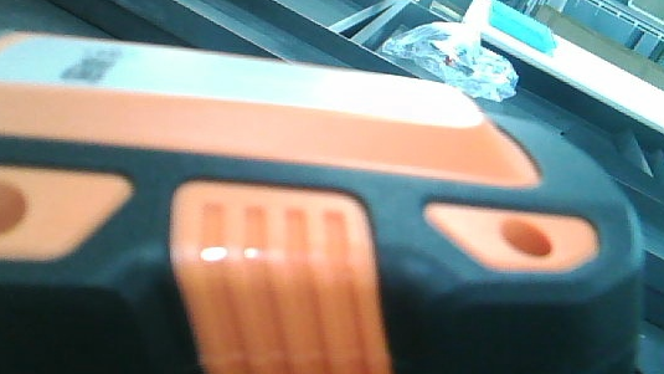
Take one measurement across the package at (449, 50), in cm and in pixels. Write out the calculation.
True size ≈ 28.4 cm
Edges: (409, 31), (515, 83)
Size in the image = √((515 - 409)² + (83 - 31)²) = 118 px
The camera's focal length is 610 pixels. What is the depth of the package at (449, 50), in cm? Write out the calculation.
Depth = focal length · true size / size in the image = 610 · 28.4 / 118 = 146.8 cm
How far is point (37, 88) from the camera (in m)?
0.073
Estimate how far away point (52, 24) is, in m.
0.723
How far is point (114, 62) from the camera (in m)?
0.084
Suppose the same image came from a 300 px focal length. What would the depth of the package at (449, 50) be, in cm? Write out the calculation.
Depth = focal length · true size / size in the image = 300 · 28.4 / 118 = 72.2 cm
